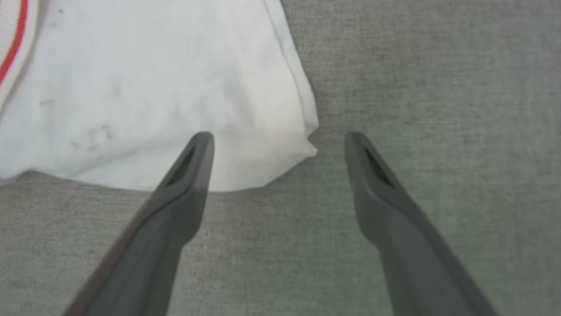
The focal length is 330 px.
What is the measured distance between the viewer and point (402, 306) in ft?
0.233

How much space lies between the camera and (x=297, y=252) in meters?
0.130

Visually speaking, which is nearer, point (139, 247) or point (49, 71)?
point (139, 247)

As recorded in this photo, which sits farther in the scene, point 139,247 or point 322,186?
point 322,186

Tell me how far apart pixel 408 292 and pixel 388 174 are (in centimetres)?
3.1

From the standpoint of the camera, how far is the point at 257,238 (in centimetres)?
13.0

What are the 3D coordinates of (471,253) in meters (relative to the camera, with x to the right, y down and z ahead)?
(0.071, 0.035, 0.126)

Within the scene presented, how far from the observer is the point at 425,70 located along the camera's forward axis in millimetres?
118

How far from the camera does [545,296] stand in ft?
0.414

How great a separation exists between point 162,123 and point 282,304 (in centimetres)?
8.4

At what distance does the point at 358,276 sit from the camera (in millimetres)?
130

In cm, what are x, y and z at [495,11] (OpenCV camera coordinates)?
(7.9, -5.3, 11.5)

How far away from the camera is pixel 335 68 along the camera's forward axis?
11.8 centimetres

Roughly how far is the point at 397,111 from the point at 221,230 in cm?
8.0

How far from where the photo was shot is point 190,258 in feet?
0.436

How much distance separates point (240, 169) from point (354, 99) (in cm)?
5.0

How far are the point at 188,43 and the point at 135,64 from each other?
0.021 meters

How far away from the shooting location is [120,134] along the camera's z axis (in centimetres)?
12.0

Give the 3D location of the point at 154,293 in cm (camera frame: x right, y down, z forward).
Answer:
(-2.5, 2.6, 6.7)

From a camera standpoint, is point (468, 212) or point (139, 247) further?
point (468, 212)
